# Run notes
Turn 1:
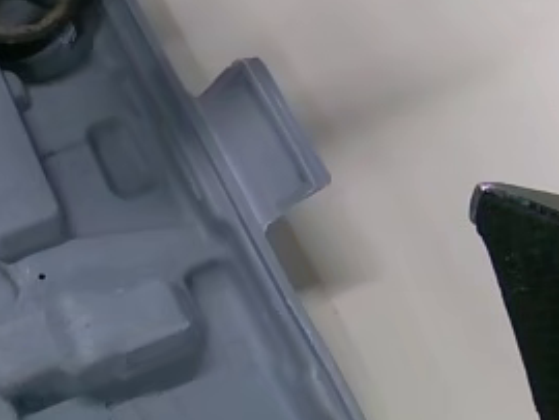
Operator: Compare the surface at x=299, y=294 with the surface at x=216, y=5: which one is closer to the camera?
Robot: surface at x=299, y=294
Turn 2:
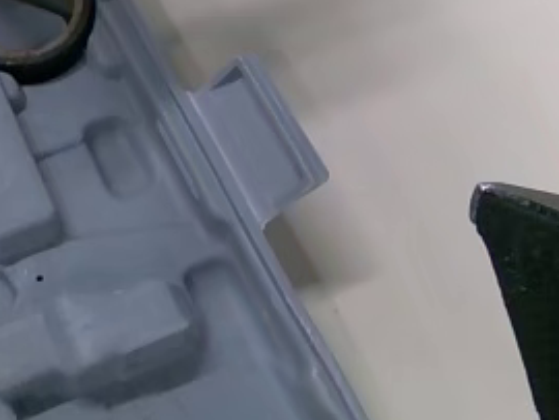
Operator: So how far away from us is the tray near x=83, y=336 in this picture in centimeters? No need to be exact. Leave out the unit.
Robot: 19
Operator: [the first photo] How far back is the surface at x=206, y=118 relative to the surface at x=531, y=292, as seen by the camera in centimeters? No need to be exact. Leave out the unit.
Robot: 12
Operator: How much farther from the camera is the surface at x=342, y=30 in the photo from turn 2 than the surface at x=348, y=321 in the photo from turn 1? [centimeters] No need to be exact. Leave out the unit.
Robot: 4
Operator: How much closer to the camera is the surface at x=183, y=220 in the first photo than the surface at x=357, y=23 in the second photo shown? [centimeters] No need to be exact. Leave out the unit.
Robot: 5
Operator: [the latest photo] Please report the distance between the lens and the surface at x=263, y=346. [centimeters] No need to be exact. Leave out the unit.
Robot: 20
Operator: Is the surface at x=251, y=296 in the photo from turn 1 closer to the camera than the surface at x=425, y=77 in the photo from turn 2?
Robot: Yep
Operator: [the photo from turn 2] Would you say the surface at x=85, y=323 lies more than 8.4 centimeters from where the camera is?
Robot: Yep
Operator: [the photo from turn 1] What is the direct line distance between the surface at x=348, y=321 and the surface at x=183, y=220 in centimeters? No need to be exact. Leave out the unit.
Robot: 5
